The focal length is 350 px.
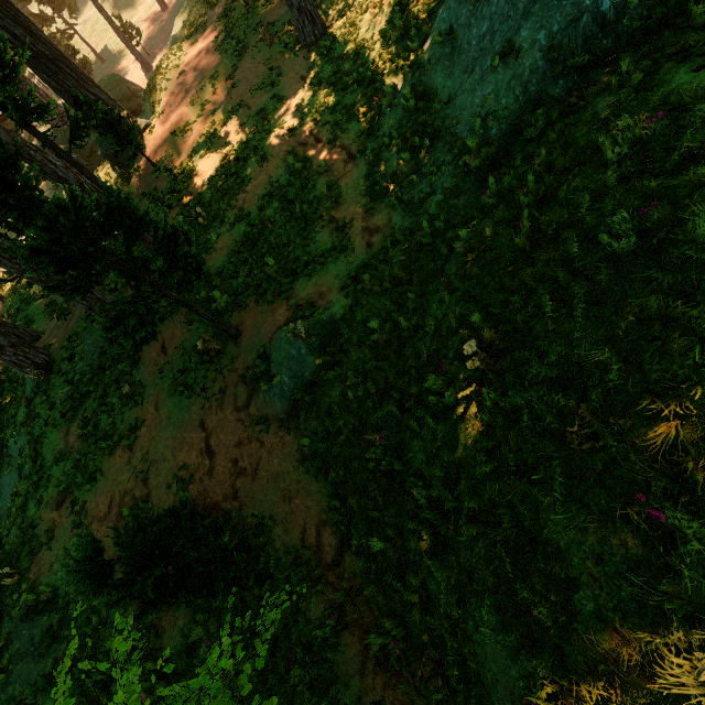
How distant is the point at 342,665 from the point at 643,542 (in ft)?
18.6

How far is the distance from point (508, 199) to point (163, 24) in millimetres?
49914

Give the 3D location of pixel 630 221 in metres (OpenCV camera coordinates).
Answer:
(2.63, -1.23, 3.33)

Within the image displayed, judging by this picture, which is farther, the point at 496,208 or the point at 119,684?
the point at 496,208

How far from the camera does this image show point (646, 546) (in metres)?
2.48

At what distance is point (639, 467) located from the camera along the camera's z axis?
2.53m

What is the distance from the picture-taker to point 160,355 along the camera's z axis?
1126cm

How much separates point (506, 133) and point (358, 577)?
858 cm

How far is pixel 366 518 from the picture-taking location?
6.51 metres

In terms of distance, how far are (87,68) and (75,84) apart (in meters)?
22.8

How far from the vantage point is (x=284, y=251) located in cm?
1047

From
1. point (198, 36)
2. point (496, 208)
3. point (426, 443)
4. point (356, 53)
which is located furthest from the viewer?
point (198, 36)

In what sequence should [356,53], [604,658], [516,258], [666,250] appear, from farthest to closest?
1. [356,53]
2. [516,258]
3. [666,250]
4. [604,658]

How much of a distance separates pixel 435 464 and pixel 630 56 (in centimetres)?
707

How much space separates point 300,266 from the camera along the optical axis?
982 cm

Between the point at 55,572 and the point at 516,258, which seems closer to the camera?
the point at 516,258

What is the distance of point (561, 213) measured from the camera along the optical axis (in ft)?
15.2

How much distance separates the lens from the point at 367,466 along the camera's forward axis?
6715 mm

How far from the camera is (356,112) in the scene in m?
11.2

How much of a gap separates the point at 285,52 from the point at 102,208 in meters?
14.6

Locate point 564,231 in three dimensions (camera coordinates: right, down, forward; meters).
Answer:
(2.52, -1.43, 4.19)

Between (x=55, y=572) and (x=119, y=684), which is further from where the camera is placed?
(x=55, y=572)

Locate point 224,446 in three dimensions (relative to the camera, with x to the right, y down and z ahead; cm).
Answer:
(-320, 235, 878)
